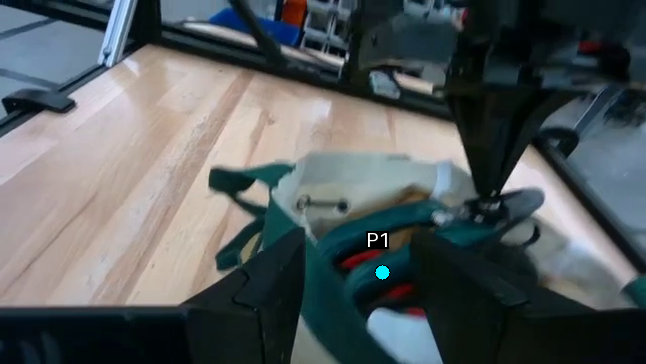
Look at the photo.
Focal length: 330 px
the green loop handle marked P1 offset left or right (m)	right: 0.014
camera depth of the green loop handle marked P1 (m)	0.139
